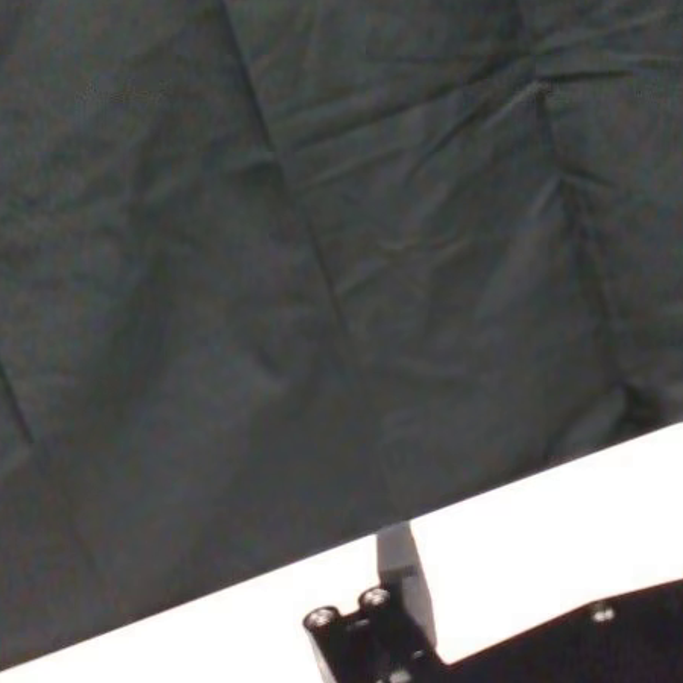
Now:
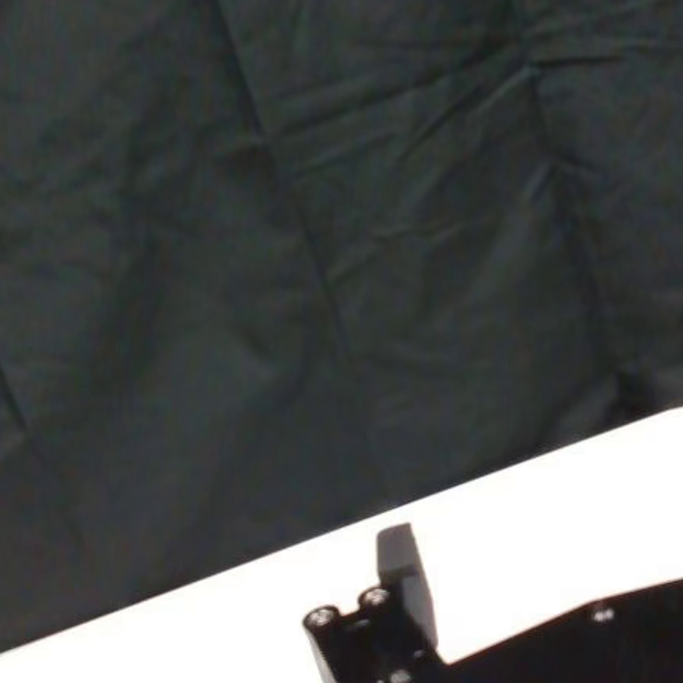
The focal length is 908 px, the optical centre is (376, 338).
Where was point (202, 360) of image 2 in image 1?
[211, 374]
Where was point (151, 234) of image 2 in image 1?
[159, 249]
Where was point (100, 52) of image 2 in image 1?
[110, 67]
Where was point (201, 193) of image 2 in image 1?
[210, 208]
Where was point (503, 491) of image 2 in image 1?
[512, 505]
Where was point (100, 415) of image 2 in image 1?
[108, 430]
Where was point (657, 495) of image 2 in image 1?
[669, 511]
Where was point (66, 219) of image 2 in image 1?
[75, 234]
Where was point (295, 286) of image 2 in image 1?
[303, 300]
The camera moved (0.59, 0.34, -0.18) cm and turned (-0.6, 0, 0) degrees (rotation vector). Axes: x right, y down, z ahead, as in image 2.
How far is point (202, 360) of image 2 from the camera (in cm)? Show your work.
Match in image 1: (211, 374)
Lens distortion: small
Corrected for the turn = (211, 374) rotated by (0.6, 0, 0) degrees = (211, 364)
Parallax in x = 211 - 202 = 9 px, too small to triangulate
Depth ≈ 58.0 cm
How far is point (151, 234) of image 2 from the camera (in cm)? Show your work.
Match in image 1: (159, 249)
Lens distortion: small
Corrected for the turn = (159, 249) rotated by (0.6, 0, 0) degrees = (159, 239)
Parallax in x = 159 - 151 = 8 px, too small to triangulate
Depth ≈ 55.4 cm
